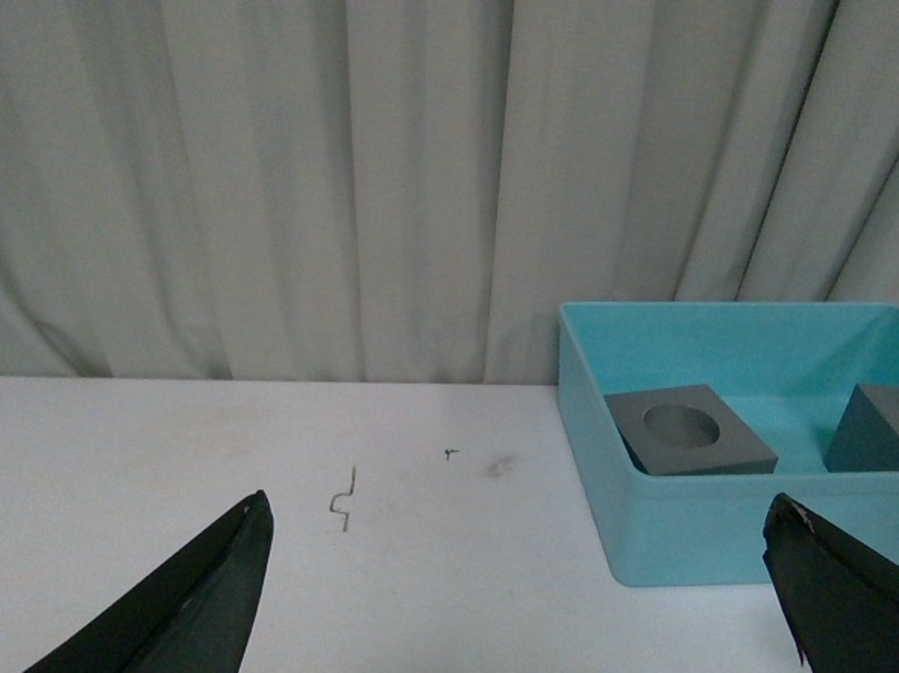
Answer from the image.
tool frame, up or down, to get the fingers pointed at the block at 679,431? down
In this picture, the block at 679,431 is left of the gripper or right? right
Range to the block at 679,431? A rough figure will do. 425 millimeters
